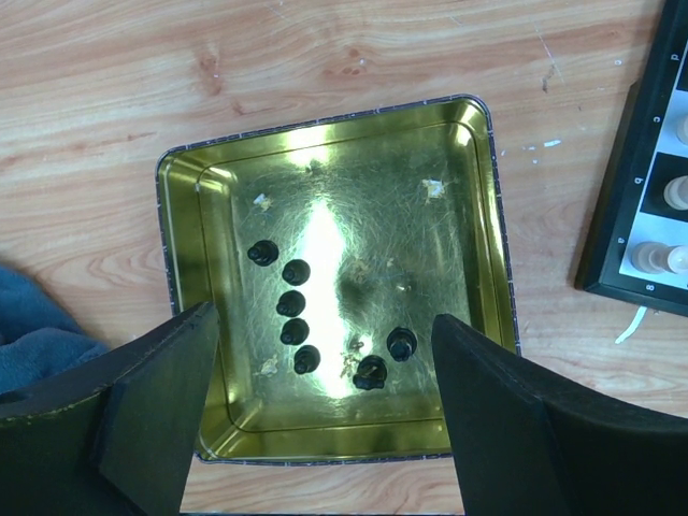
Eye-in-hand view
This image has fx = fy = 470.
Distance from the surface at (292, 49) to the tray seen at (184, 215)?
about 12.1 centimeters
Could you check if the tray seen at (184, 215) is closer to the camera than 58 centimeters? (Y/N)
Y
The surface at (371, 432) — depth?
about 26.6 centimeters
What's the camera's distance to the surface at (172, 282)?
about 24.2 centimeters
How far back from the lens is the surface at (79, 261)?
about 30.6 centimeters
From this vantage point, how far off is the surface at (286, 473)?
about 28.9 centimeters
